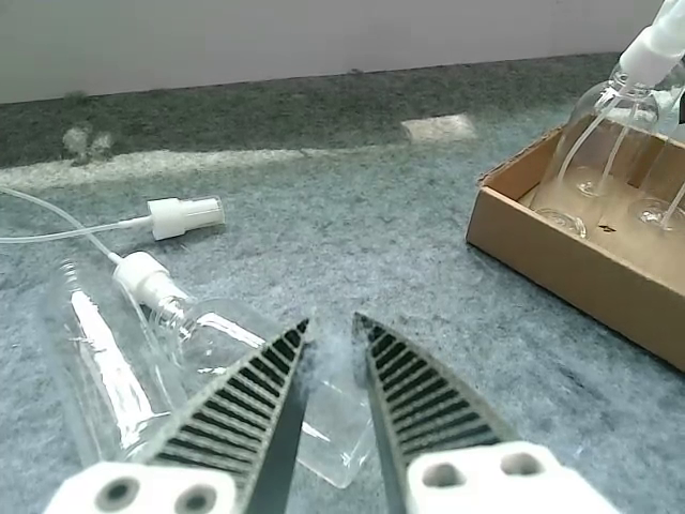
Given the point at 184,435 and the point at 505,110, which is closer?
the point at 184,435

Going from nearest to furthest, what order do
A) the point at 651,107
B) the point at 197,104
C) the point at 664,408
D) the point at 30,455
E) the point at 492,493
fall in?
the point at 492,493 → the point at 30,455 → the point at 664,408 → the point at 651,107 → the point at 197,104

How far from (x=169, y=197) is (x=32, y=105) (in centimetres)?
17.2

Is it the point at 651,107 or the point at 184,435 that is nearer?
the point at 184,435

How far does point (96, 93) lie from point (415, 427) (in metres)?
0.416

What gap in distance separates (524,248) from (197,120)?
0.876ft

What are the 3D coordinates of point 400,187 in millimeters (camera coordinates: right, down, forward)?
(41, -48, 339)

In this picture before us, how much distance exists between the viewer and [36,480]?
0.611ft

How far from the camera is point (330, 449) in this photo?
0.198 meters

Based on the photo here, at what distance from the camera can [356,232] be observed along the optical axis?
302 mm

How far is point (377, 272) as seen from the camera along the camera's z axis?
27.8cm

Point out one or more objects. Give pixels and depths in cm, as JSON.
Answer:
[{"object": "capped bottle", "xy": [198, 322], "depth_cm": 24.5}]

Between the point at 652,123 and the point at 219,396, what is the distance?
0.871 ft

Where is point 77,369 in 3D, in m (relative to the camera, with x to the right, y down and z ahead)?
(-0.121, 0.052, 0.222)

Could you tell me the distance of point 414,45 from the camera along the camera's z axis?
0.468 meters

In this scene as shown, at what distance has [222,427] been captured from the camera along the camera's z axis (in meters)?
0.094

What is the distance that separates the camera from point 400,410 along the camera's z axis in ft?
0.324

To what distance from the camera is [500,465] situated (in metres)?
0.078
